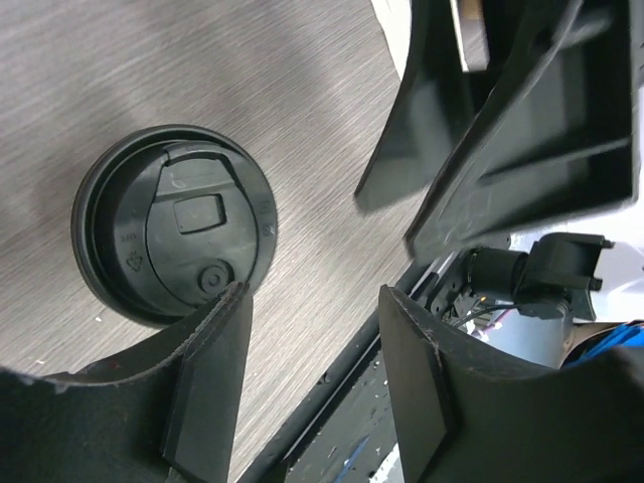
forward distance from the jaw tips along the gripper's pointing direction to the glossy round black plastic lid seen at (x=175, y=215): 2.6 cm
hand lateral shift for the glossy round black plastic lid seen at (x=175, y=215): left: 5.4 cm
